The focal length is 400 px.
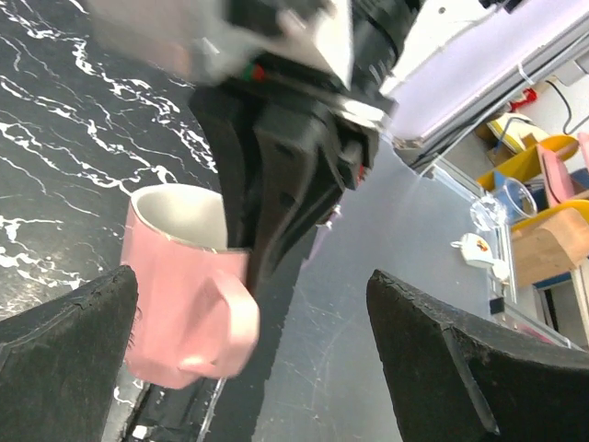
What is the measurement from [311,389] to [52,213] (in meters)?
0.358

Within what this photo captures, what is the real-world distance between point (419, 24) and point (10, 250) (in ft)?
1.562

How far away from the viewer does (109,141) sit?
0.482m

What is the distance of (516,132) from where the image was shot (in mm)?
2920

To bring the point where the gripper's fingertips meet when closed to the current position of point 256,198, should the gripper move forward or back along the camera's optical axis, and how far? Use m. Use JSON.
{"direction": "forward", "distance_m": 0.037}

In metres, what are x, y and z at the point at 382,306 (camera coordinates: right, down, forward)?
(0.028, 0.028, 0.131)

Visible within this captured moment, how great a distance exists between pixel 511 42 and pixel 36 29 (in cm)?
71.4

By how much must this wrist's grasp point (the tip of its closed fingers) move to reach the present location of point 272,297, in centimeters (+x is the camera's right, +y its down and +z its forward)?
(-1.2, 7.9, 36.0)

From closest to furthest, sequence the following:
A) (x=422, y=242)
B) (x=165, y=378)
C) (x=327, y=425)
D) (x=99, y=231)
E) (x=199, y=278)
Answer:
(x=199, y=278) < (x=165, y=378) < (x=99, y=231) < (x=327, y=425) < (x=422, y=242)

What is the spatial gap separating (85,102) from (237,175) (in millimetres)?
418

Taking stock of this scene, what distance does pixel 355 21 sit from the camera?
163mm

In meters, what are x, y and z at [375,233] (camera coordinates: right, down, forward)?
(0.134, 0.021, 0.680)

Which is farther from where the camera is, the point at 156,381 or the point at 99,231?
the point at 99,231

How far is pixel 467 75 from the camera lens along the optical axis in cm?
72.3

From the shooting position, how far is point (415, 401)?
4.13 inches

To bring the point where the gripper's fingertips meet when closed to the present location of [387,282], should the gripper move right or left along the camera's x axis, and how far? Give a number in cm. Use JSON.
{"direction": "right", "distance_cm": 4.6}

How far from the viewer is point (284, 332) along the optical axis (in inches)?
19.42

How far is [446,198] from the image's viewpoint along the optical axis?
857 mm

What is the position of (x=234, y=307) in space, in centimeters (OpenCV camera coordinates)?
(-2.8, 4.0, 18.1)

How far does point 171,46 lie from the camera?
0.330 feet

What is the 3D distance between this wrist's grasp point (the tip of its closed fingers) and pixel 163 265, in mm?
69

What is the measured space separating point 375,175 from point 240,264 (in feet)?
1.939

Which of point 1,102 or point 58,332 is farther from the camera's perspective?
point 1,102

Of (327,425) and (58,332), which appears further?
(327,425)

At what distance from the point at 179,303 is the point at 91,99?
1.339 feet

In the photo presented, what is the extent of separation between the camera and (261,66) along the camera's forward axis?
13.9cm

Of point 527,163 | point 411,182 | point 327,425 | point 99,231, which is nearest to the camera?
point 99,231
